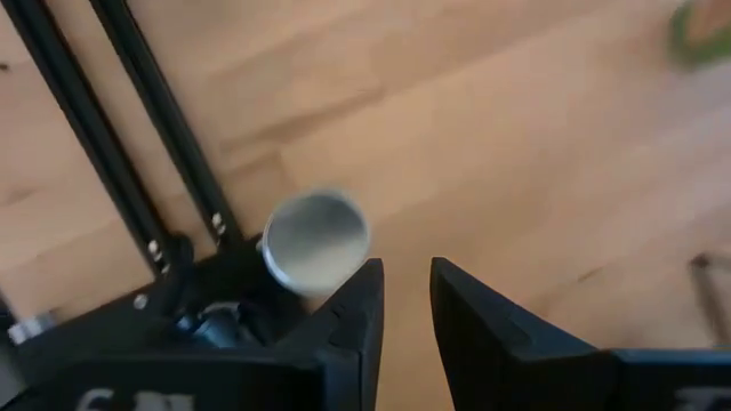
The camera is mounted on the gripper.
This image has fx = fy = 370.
the black frame rail seen at (209,198) from gripper fingertips (cm)	23.7
